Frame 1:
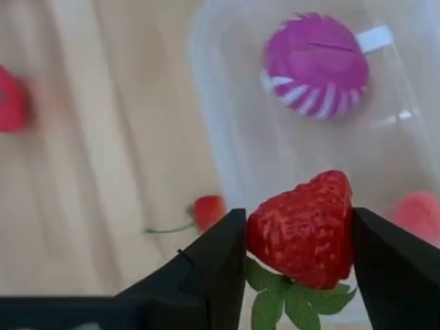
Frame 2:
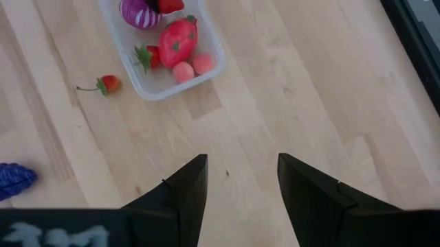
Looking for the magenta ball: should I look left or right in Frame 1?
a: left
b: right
b

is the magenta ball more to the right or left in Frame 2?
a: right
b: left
b

